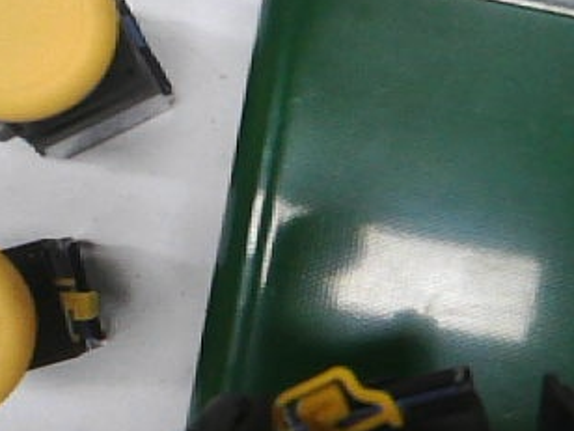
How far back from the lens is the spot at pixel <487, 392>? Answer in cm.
18.5 cm.
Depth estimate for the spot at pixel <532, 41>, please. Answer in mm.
188 mm.
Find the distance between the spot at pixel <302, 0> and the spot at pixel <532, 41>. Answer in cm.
4.8 cm.
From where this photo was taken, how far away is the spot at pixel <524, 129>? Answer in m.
0.188 m.
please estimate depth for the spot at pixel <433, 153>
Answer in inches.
7.4 in.
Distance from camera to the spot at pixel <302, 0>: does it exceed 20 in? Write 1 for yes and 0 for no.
0
